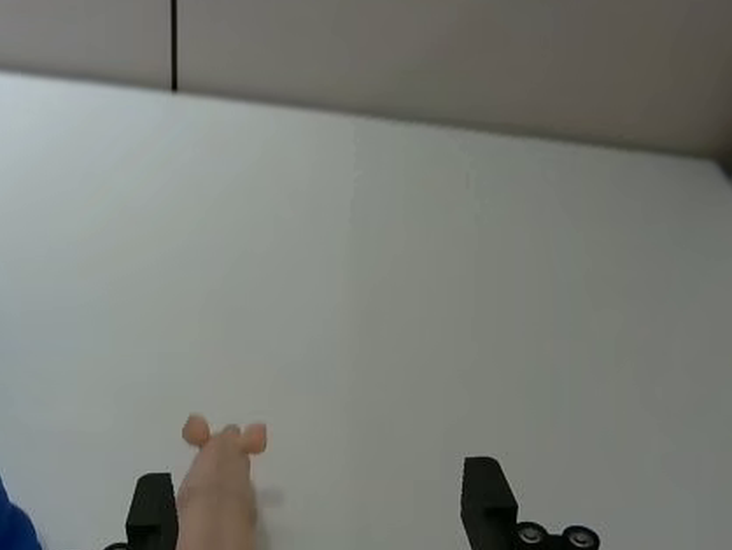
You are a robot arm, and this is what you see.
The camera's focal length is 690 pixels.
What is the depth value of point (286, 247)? ~0.401 m
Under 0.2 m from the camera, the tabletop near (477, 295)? no
